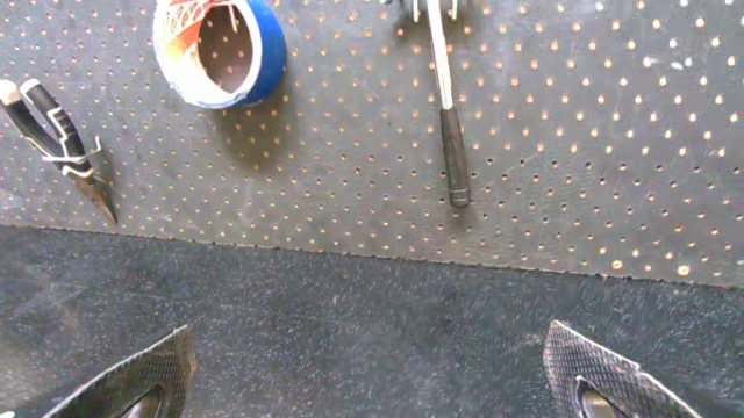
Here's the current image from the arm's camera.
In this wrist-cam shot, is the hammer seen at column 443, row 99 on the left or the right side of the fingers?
right

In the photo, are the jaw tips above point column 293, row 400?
yes

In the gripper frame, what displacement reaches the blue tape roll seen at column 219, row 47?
0.135 m left, then 0.045 m up, then 0.277 m forward

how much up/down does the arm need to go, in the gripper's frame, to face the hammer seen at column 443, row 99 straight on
0.011 m up

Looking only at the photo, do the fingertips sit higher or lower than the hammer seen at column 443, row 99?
lower

